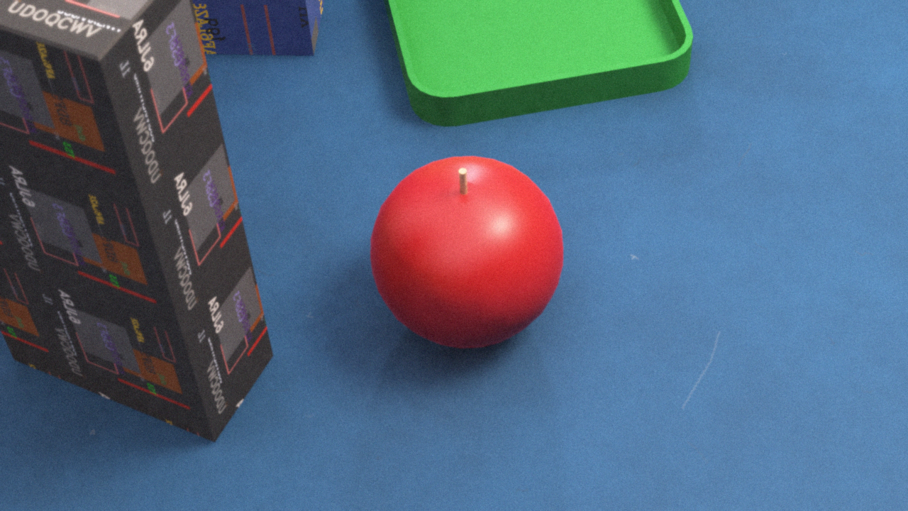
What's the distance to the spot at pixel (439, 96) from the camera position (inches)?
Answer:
Estimated at 22.7 inches.
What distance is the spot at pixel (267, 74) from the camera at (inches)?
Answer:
Close to 24.1 inches.
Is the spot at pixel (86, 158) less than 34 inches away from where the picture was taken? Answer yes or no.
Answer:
Yes.
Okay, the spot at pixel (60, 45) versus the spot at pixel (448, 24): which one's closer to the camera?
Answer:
the spot at pixel (60, 45)
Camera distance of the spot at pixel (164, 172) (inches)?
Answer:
The camera is 16.2 inches from the spot at pixel (164, 172).
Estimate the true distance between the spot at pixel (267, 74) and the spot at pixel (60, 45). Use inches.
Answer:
About 9.7 inches, straight-line.
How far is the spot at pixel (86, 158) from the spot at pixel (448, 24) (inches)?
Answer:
About 10.0 inches, straight-line.
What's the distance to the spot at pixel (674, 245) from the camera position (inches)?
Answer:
Its depth is about 21.5 inches.
